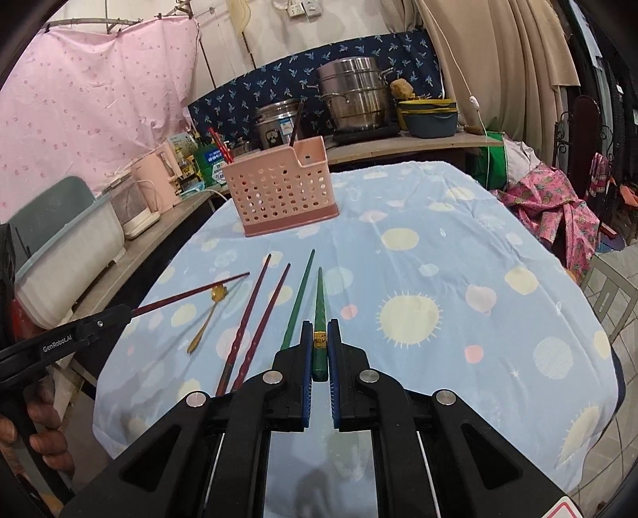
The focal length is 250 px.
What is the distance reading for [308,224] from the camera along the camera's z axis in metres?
0.437

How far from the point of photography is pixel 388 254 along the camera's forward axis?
316 mm

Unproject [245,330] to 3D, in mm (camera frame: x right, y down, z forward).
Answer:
(-87, 73, 271)

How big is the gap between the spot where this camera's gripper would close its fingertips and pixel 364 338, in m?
0.110

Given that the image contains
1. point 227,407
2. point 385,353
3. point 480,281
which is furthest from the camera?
point 480,281

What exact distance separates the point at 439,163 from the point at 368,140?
15.66 inches

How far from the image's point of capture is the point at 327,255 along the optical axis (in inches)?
13.69

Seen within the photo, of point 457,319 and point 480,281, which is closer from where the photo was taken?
point 457,319

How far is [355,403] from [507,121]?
1510 mm

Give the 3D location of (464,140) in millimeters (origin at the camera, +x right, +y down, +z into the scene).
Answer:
(505, -447, 676)

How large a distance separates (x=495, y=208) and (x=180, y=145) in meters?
1.462

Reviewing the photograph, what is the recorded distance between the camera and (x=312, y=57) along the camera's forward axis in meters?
0.934

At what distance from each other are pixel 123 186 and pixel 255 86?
874mm

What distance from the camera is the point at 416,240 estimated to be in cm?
32.3

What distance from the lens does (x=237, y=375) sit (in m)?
0.219

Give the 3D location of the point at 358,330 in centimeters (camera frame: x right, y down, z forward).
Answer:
(3.7, 6.2, 23.6)

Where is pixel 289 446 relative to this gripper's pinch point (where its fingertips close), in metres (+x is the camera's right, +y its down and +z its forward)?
(-0.026, 0.104, 0.027)

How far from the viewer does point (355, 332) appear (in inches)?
9.24

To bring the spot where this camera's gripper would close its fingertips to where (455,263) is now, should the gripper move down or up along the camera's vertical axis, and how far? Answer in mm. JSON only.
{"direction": "up", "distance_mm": 41}

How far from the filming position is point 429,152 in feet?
2.413

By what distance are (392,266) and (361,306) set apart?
2.82 inches

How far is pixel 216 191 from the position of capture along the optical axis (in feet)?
2.553

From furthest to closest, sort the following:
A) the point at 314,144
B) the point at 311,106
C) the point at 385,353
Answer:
the point at 311,106, the point at 314,144, the point at 385,353

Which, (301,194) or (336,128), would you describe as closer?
(301,194)

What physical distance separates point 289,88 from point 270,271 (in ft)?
3.907

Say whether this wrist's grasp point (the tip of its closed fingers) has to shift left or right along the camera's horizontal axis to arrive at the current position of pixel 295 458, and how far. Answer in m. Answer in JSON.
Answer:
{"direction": "left", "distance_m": 0.021}

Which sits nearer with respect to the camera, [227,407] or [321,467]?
[227,407]
